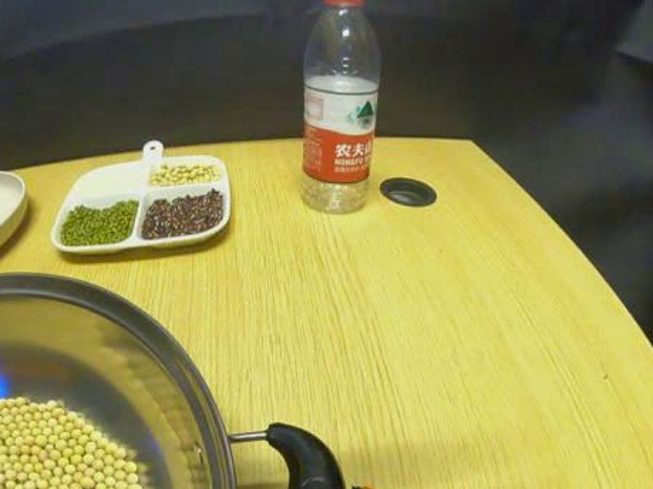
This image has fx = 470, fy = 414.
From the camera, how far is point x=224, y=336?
About 0.277 metres
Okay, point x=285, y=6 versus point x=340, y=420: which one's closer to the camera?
Point x=340, y=420
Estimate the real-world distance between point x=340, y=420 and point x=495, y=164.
About 0.412 metres
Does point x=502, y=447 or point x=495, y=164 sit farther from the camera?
Point x=495, y=164
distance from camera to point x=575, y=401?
About 0.251 metres
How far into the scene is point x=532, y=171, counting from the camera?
About 0.581 metres
